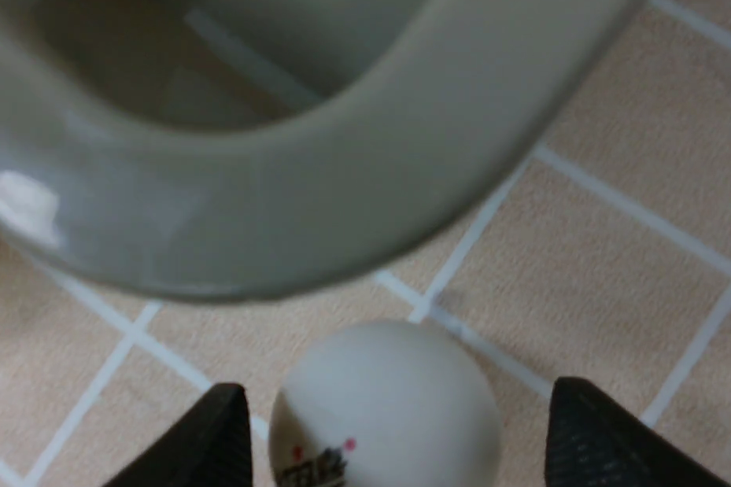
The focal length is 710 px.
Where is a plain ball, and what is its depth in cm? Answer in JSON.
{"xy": [386, 416], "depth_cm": 10.5}
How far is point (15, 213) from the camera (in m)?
0.061
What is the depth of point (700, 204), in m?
0.143
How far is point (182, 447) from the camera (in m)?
0.093
